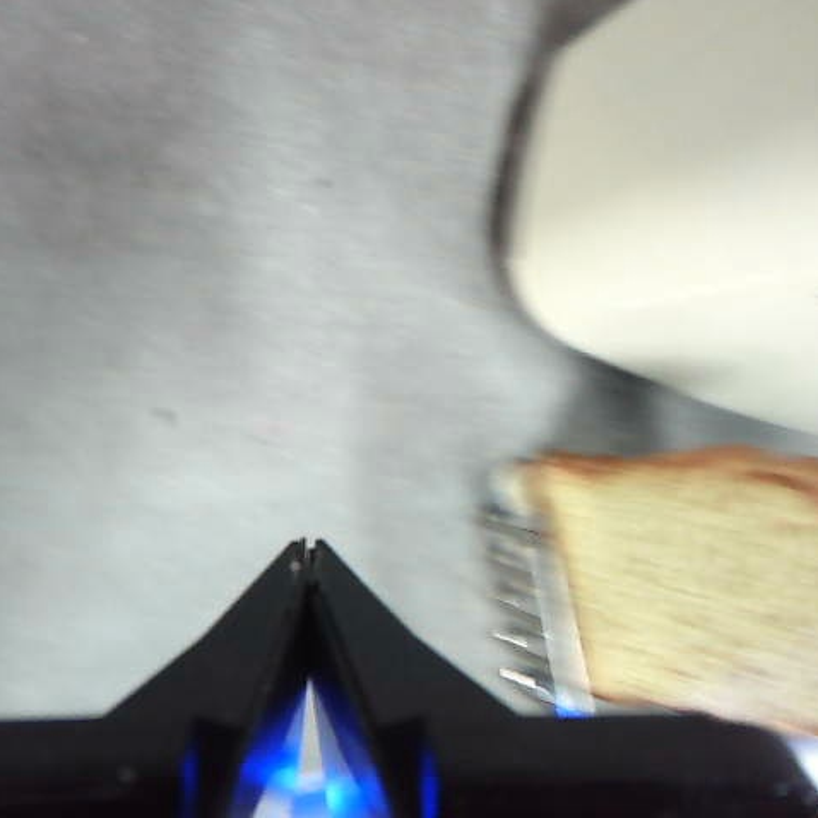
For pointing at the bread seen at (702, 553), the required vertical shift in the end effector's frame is down.
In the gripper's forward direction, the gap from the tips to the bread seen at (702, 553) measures 14.7 centimetres.
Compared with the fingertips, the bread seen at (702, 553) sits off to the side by 15.2 centimetres right.
